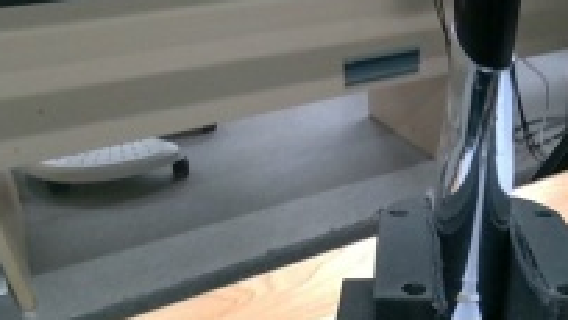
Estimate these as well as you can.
Going straight from the brush at pixel (483, 90) to the spot at (260, 207) covers 1.64 meters.
Going straight from the spot at (118, 151) to the spot at (32, 235) covers 0.31 meters.
Going straight from the spot at (463, 279) to the spot at (566, 6) covers 1.74 meters.
Going straight from the spot at (207, 57) to the spot at (210, 43) covers 0.03 meters.
Relative to the camera, the brush at pixel (483, 90) sits at a depth of 0.08 meters.
The spot at (207, 57) sits 1.35 meters from the camera.
Between the spot at (118, 151) and the spot at (210, 43), the one closer to the camera is the spot at (210, 43).
